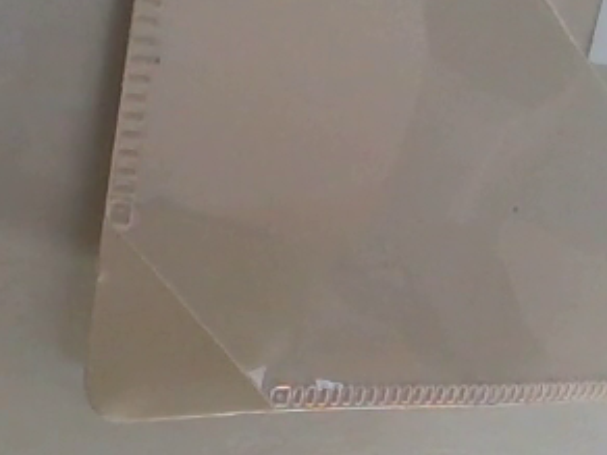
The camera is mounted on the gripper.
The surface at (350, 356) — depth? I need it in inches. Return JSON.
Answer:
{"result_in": 4.6}
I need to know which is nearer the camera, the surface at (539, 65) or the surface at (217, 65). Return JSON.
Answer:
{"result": "surface at (217, 65)"}
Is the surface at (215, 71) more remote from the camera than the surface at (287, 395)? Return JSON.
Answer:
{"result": false}
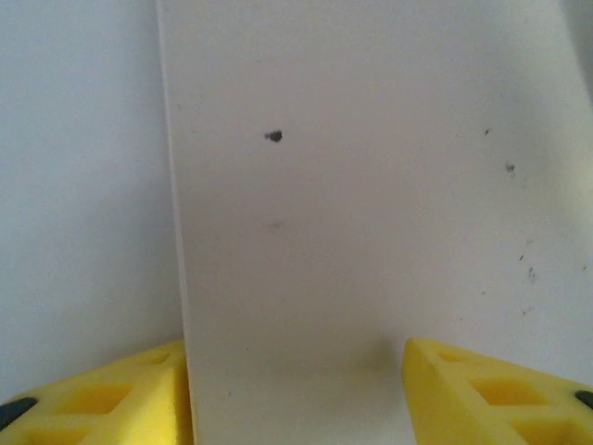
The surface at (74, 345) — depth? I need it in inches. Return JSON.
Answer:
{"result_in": 3.1}
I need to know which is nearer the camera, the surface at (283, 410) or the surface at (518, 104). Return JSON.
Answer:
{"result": "surface at (283, 410)"}
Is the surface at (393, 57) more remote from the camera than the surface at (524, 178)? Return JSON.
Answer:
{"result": false}
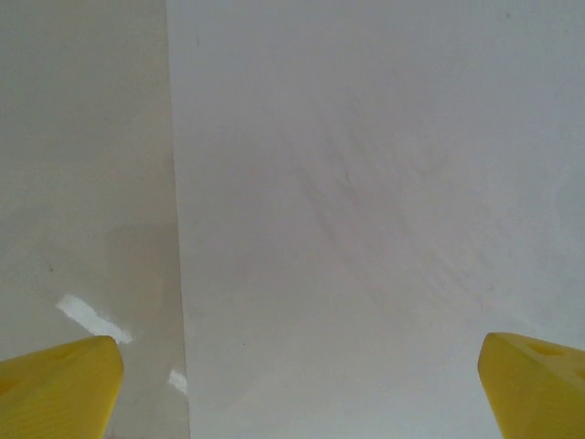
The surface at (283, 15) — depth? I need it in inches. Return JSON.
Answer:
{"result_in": 5.5}
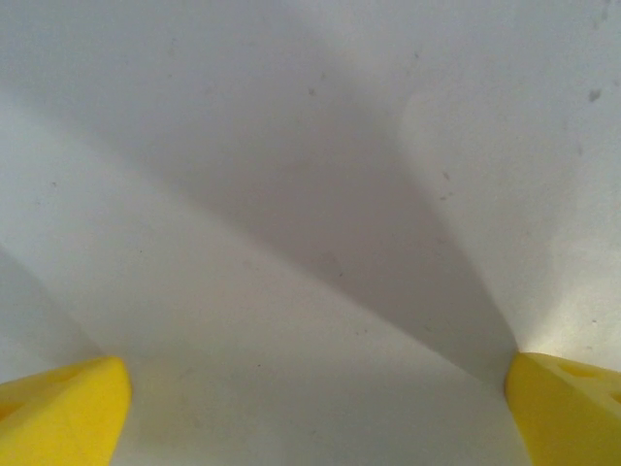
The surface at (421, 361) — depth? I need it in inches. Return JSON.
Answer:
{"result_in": 3.7}
